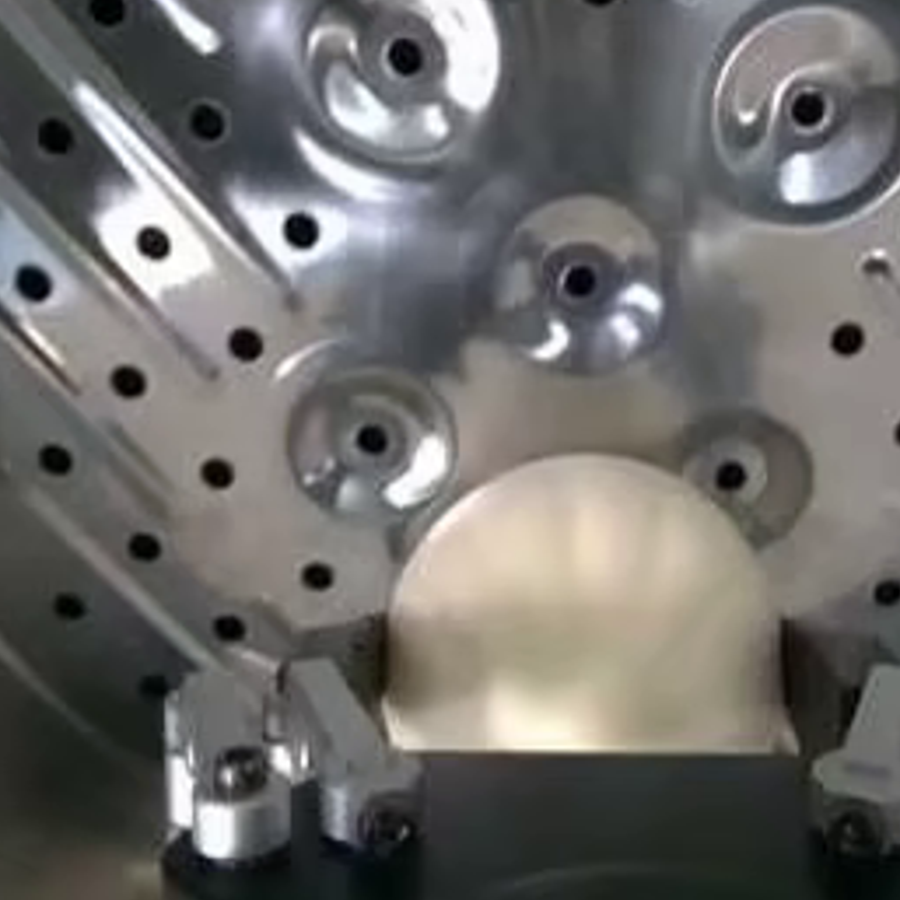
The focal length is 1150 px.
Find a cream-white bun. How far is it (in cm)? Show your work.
Location: (579, 618)
Edge pixels: (393, 604), (772, 604)
Apparent size = 772 − 393 = 379 px
Real size ≈ 7.7 cm
Depth = focal length × real size / apparent size = 1150 × 7.7 / 379 = 23.4 cm
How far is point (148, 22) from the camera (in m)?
0.20
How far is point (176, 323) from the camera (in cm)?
21.7
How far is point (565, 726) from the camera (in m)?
0.22
